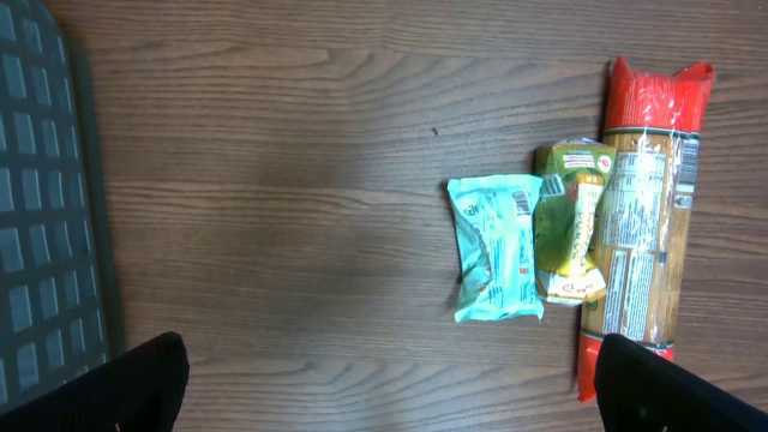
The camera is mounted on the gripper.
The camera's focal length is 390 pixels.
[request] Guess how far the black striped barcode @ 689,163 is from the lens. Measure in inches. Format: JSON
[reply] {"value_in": 12.8}
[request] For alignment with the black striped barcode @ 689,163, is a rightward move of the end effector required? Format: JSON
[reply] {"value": true}
